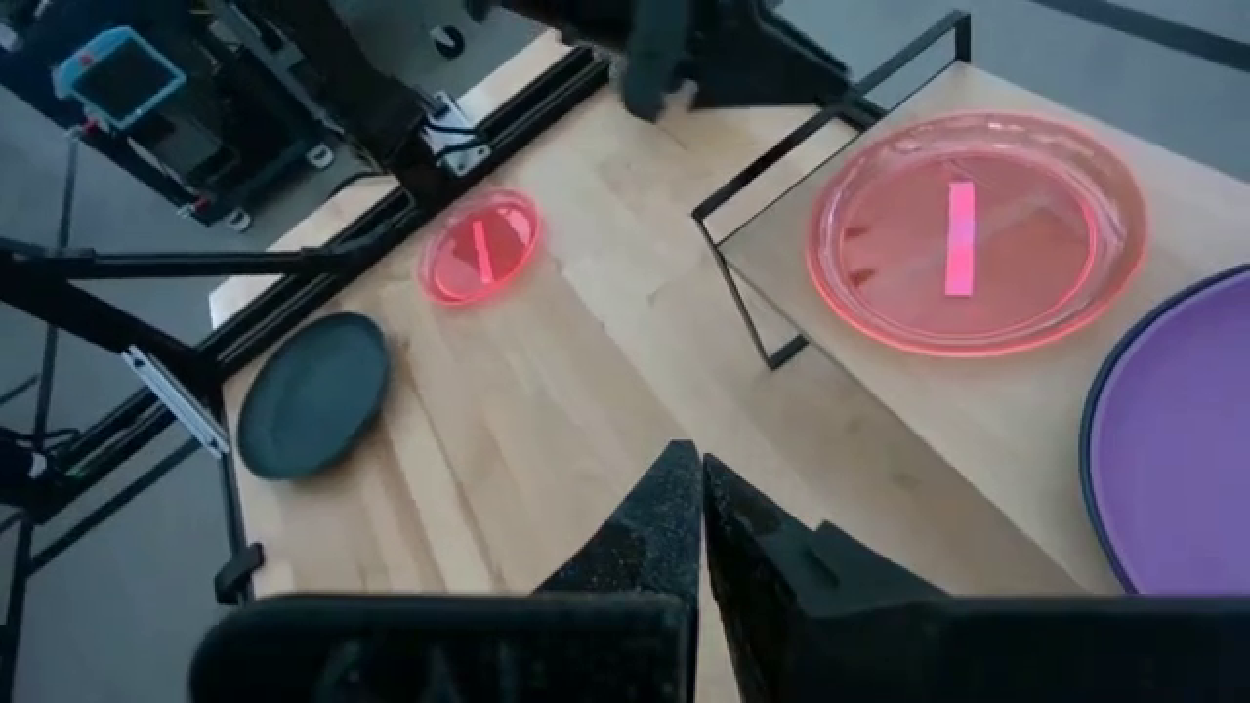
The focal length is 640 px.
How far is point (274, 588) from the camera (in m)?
0.59
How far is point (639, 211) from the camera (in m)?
0.64
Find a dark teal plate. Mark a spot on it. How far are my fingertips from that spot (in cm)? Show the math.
Where the fingertips would meet: at (690, 464), depth ~ 10.9 cm
Dark teal plate: at (319, 389), depth ~ 68.8 cm
Ahead = object depth - fingertip depth = 68.8 - 10.9 = 57.9 cm
Right of the fingertips ~ -34.8 cm
Down from the fingertips ~ 1.8 cm
Total distance = sqrt(ahead**2 + right**2 + down**2) = sqrt(57.9**2 + (-34.8)**2 + 1.8**2) = 67.6 cm
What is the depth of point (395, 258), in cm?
75.5
